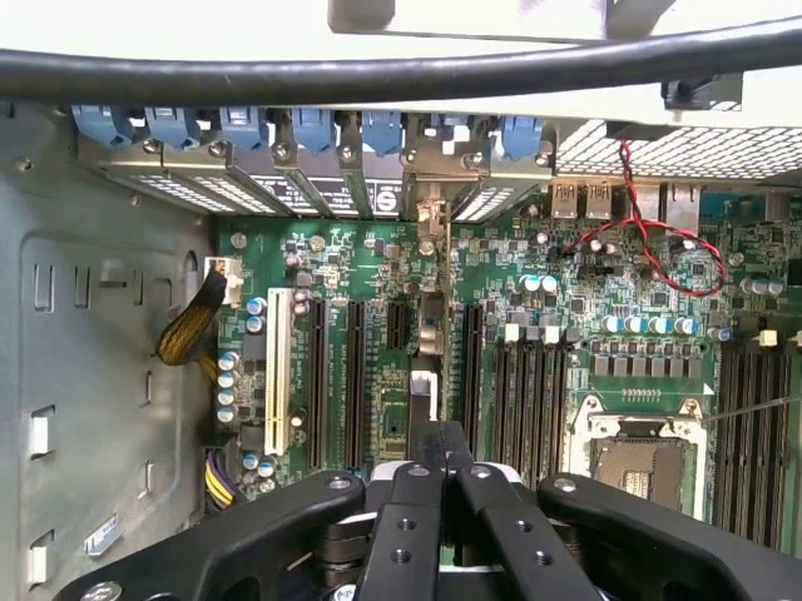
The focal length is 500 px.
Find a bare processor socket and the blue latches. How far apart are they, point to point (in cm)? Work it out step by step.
Bare processor socket: pixel (640, 457), depth: about 26.8 cm
Blue latches: pixel (313, 124), depth: about 13.9 cm
Difference across the image: about 20.6 cm
Depth difference = 26.8 - 13.9 = 12.9 cm
Distance = sqrt(difference across the image^2 + depth difference^2) = sqrt(20.6^2 + 12.9^2) = 24.3 cm
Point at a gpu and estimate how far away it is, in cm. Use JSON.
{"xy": [426, 374], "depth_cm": 20.0}
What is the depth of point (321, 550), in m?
0.098
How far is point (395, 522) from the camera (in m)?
0.087
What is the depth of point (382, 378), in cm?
26.6
